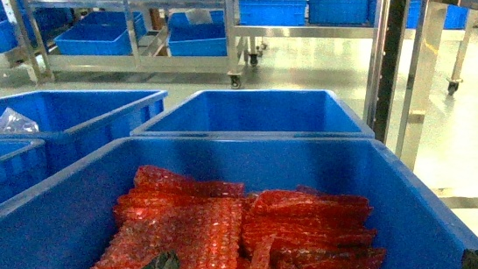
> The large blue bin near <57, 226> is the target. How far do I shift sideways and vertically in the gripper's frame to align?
To center the large blue bin near <57, 226> on the tool axis, the gripper moves 0.217 metres to the left and 0.118 metres down.
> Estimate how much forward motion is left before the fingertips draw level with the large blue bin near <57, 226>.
0.174 metres.
